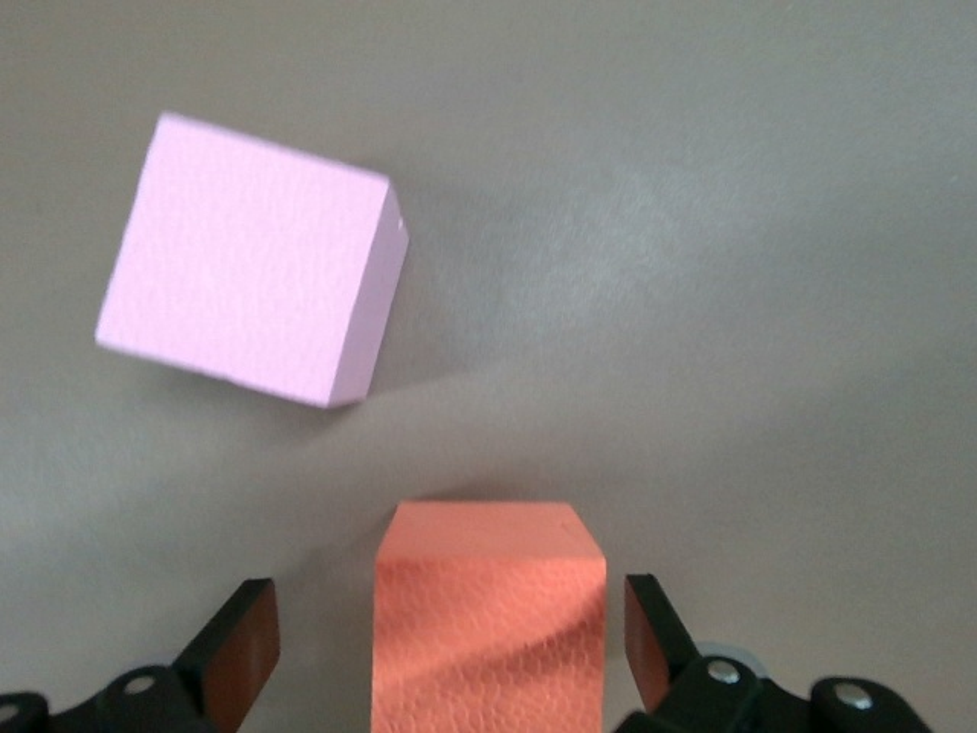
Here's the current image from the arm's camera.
If the pink block at <255, 275> tows the orange block at <490, 594> behind it, which way is the pair heading in the image, right or left?
Left.
Sweeping the gripper from the image's left edge toward its right edge, which object does it meet first, the pink block at <255, 275> or the orange block at <490, 594>?
The pink block.
